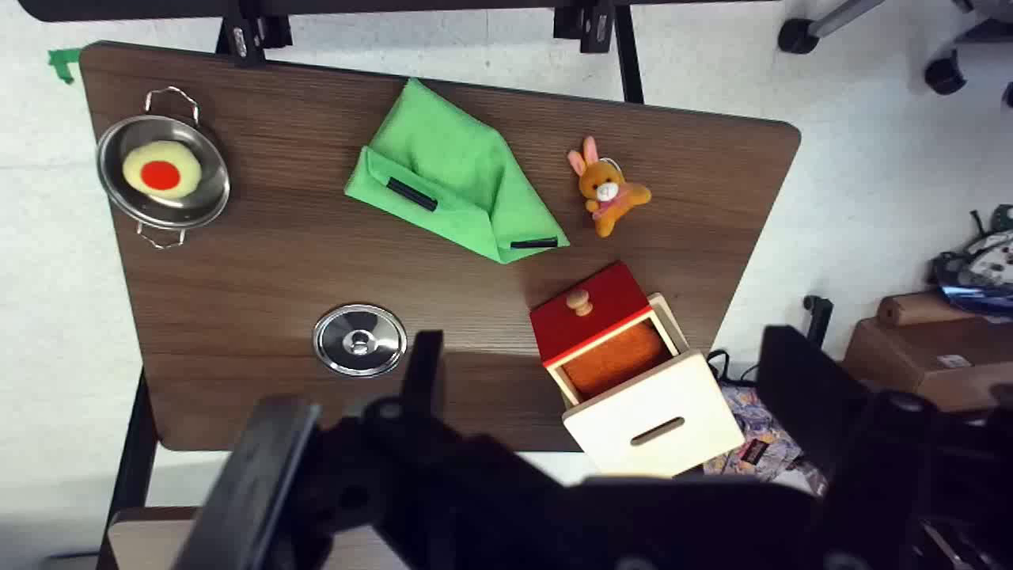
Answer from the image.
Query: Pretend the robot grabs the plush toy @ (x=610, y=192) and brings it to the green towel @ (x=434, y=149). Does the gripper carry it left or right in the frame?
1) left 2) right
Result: 1) left
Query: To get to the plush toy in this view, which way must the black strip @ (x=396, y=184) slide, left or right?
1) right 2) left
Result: 1) right
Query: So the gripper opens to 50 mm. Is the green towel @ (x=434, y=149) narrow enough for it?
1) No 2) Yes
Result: 1) No
